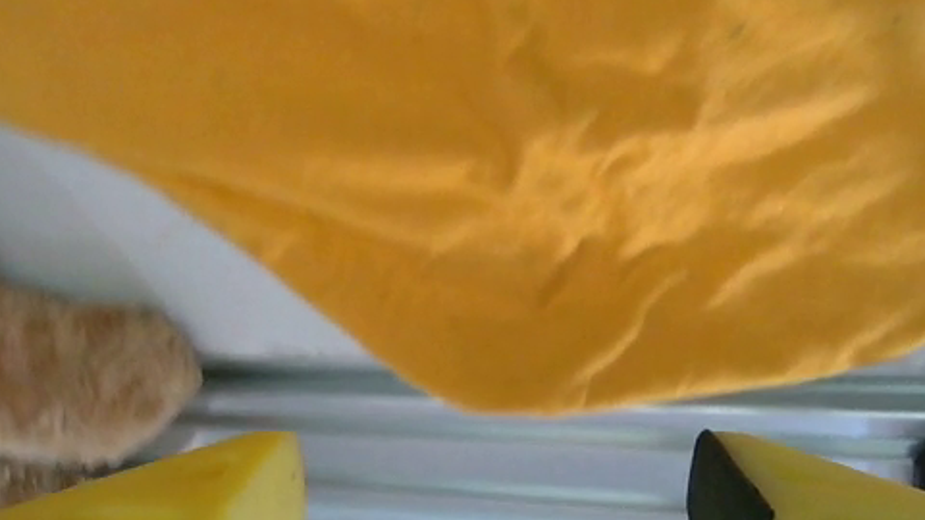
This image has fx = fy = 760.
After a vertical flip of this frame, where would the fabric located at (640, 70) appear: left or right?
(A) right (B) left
A
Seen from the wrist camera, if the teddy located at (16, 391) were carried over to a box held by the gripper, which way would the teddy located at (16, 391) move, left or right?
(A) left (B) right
B
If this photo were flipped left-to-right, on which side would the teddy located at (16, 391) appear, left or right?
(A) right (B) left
A
